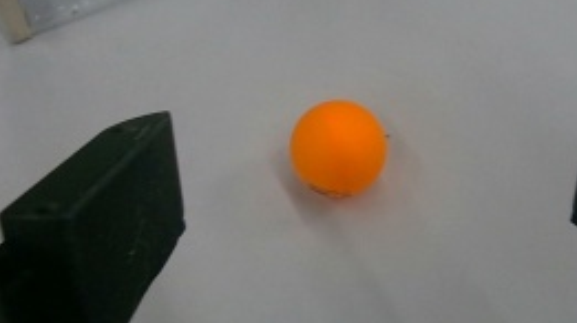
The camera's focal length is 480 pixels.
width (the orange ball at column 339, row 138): 4 cm
